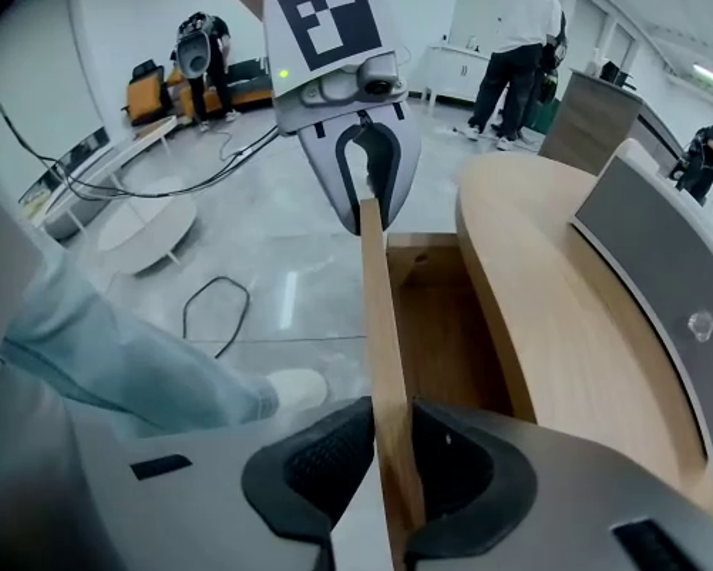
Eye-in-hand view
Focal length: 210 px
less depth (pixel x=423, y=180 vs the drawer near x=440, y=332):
The drawer near x=440, y=332
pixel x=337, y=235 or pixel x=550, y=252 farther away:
Pixel x=337, y=235
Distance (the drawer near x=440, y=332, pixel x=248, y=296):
25 inches
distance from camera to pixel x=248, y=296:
26 inches
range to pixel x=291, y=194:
38 inches
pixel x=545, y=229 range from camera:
5 inches
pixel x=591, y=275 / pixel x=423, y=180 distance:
44 inches
